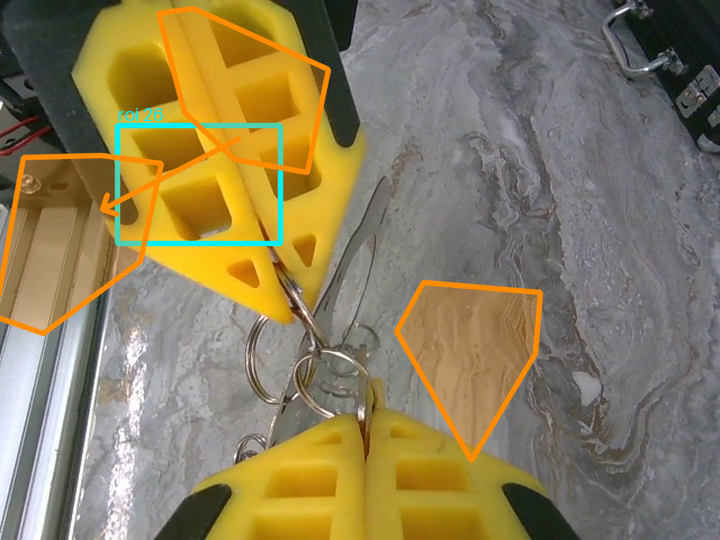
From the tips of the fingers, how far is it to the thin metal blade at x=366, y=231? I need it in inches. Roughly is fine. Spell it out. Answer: nine inches
